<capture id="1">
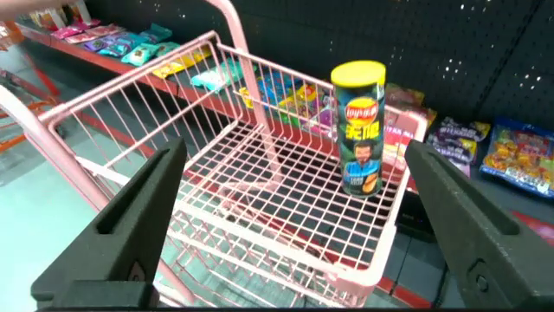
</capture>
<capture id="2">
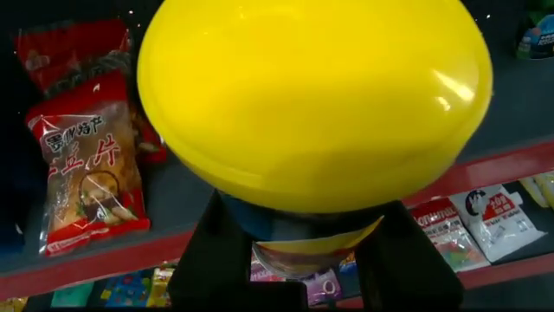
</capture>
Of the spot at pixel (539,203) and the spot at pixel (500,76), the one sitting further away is the spot at pixel (539,203).
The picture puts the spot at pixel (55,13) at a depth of 45.1 centimetres.
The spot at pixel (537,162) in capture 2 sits 30.7 centimetres from the camera.
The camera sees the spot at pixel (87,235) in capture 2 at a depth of 39.7 centimetres.
